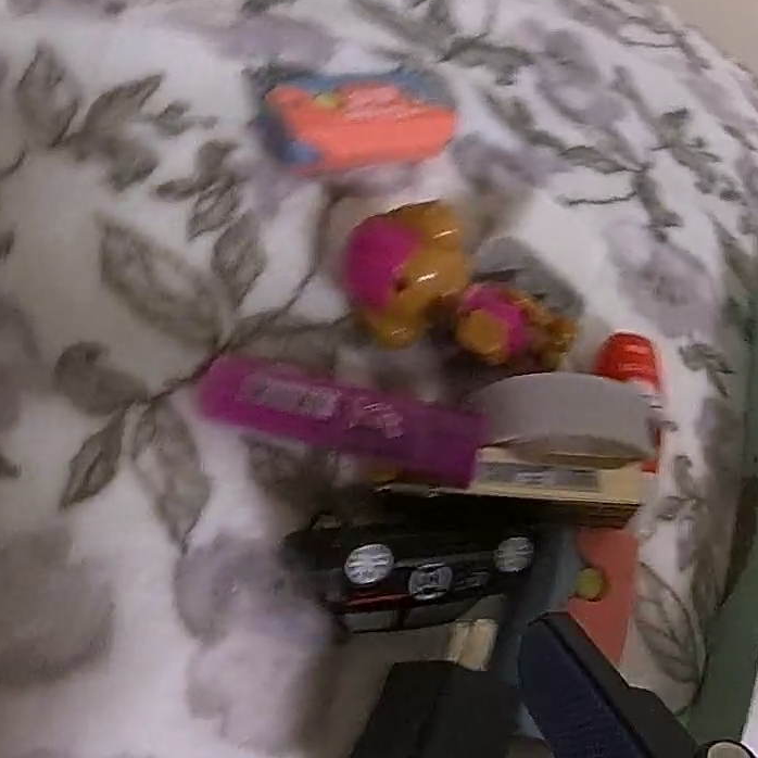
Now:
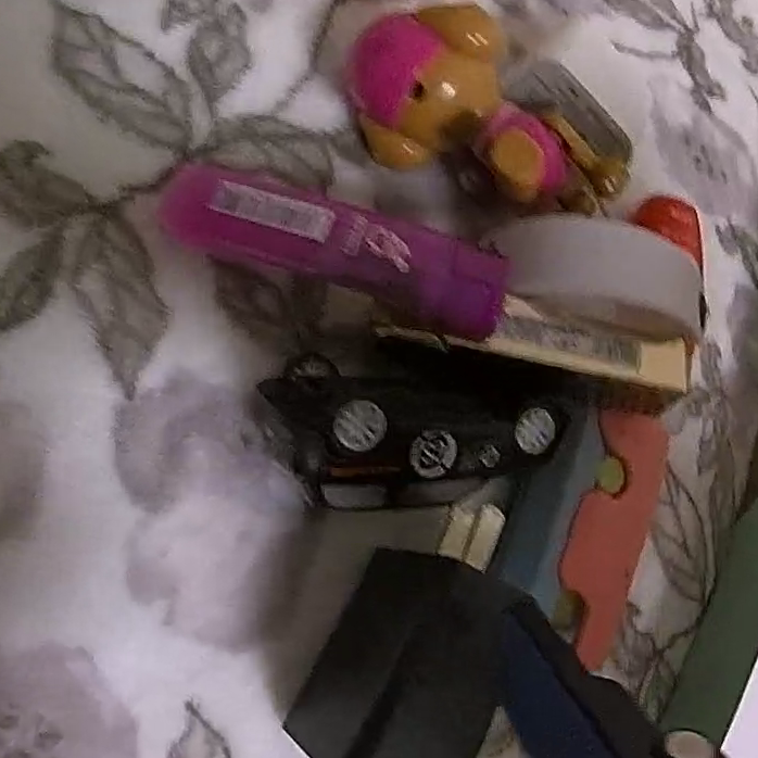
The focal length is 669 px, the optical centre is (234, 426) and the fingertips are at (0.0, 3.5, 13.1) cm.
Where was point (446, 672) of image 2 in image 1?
[455, 750]
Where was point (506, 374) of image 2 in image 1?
[489, 509]
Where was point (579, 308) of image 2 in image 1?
[545, 448]
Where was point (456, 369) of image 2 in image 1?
[445, 511]
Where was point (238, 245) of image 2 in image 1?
[263, 427]
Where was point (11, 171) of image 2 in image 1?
[75, 368]
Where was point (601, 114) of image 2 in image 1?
[556, 277]
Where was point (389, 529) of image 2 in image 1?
[401, 646]
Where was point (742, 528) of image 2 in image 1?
[726, 613]
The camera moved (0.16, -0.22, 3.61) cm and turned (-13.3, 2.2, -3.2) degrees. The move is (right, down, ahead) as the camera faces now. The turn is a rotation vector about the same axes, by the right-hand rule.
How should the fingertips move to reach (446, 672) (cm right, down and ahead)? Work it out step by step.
Same point in image 1: (455, 750)
Lens distortion: too large to triangulate
Estimated depth ≈ 11.9 cm
Right of the camera ≈ 4.1 cm
Down from the camera ≈ 4.8 cm
Offset = (right, down, depth) - fingertips = (4.1, 4.8, 11.9) - (0.0, 3.5, 13.1) = (4.1, 1.3, -1.2) cm
Between the fingers? maybe
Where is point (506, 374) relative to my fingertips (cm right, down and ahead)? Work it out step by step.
Same point in image 1: (489, 509)
Lens distortion: significant, but it mostly cancels in the depth
With the camera's turn undone = (489, 509) rotated by (13.3, -2.2, 3.2) degrees = (458, 366)
Parallax in x = 458 - 506 = -48 px
Pixels from centre = 458 - 234 = 224 px
Depth = (focal length * move right - pixels from centre * move ahead) / parallax = (669 * 0.16 - 224 * 3.61) / (-48) = (107.04 - 808.64) / (-48) = -701.6 / (-48) = 14.6 cm
Right of the camera ≈ 6.3 cm
Down from the camera ≈ -1.2 cm
Offset = (right, down, depth) - fingertips = (6.3, -1.2, 14.6) - (0.0, 3.5, 13.1) = (6.3, -4.7, 1.5) cm
Between the fingers? no
